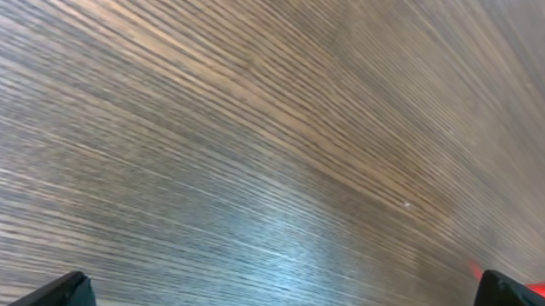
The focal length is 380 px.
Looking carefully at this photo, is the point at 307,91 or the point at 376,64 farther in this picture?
the point at 376,64

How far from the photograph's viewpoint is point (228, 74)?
15.8 centimetres

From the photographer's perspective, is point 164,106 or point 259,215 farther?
point 259,215

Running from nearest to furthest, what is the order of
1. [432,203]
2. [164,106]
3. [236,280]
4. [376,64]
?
[164,106] < [236,280] < [376,64] < [432,203]

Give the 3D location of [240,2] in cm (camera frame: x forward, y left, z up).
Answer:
(15.7, 1.3, 6.1)

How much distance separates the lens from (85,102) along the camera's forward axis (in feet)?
0.428

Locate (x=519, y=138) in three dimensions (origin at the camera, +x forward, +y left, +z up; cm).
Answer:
(30.4, -20.2, 1.2)

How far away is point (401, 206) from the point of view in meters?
0.229

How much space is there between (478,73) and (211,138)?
203mm

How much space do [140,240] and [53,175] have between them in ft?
0.126

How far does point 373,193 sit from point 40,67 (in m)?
0.166

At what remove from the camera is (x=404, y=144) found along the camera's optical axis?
0.223 metres

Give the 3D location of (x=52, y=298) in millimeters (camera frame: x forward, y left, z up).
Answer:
(81, 46, -31)

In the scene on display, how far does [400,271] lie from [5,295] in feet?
0.662

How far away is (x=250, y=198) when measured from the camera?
169 mm

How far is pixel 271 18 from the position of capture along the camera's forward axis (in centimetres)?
16.6

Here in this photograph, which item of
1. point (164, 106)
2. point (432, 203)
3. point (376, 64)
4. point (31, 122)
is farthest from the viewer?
point (432, 203)

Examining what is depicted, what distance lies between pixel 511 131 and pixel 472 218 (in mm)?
80

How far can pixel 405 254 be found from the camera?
0.235 metres

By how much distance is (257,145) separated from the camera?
169mm

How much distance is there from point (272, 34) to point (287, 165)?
5.9cm

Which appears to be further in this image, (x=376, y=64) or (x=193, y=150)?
(x=376, y=64)

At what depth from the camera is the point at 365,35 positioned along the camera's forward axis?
7.77 inches
